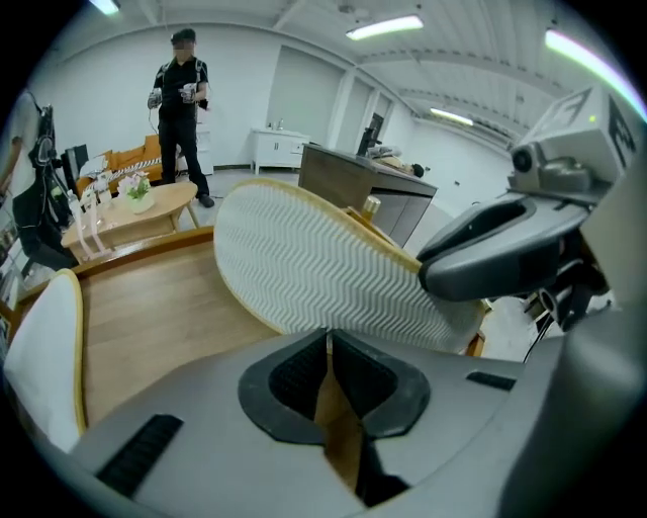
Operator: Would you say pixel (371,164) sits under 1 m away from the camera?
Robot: yes
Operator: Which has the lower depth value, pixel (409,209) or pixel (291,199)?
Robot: Pretty sure it's pixel (291,199).
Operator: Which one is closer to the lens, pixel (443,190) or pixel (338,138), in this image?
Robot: Pixel (338,138) is nearer the lens.
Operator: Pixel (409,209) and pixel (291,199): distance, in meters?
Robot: approx 0.9 m
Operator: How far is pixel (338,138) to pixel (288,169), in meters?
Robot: 1.6 m or so.
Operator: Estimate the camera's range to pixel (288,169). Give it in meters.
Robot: Approximately 3.0 m.
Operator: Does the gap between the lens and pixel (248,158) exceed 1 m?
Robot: yes
